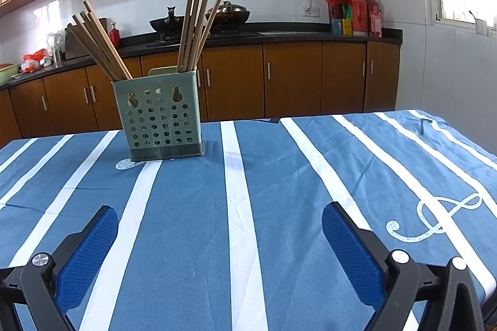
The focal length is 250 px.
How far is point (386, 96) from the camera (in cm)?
160.2
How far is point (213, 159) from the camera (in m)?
0.392
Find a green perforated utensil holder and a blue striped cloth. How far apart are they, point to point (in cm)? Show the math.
Green perforated utensil holder: pixel (158, 106), depth ~ 36.4 cm
Blue striped cloth: pixel (220, 287), depth ~ 18.4 cm
Difference in the image plane ~ 20.0 cm
Depth difference = 36.4 - 18.4 = 18.0 cm
Straight-line distance = sqrt(difference in the image plane**2 + depth difference**2) = sqrt(20.0**2 + 18.0**2) = 26.9 cm
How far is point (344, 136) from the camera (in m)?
0.433
